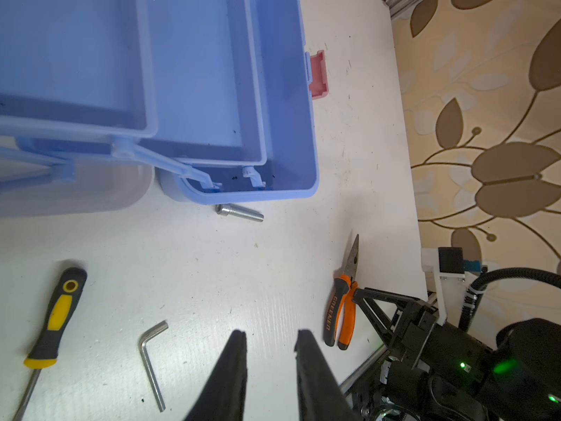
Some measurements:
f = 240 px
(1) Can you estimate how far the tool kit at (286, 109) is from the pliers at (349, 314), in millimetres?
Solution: My estimate is 289mm.
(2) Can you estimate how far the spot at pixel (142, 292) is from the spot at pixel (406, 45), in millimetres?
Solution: My estimate is 797mm.
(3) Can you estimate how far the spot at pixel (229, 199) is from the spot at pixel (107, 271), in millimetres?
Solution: My estimate is 114mm.
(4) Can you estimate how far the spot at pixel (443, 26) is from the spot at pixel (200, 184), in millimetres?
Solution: My estimate is 731mm.
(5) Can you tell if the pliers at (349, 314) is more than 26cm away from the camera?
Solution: Yes
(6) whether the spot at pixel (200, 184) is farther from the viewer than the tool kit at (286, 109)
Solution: No
